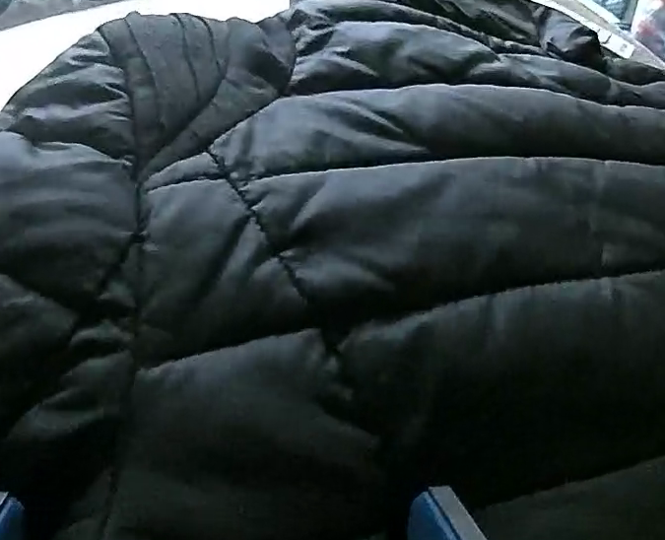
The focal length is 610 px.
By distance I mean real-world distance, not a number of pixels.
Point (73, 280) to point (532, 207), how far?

Approximately 5 inches

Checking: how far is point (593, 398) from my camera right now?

Approximately 6 inches

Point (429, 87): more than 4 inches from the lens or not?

Yes

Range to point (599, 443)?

Approximately 6 inches

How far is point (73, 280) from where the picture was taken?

Approximately 6 inches

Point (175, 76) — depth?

Approximately 8 inches

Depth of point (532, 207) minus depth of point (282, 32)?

Approximately -3 inches

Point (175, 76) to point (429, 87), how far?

Approximately 4 inches

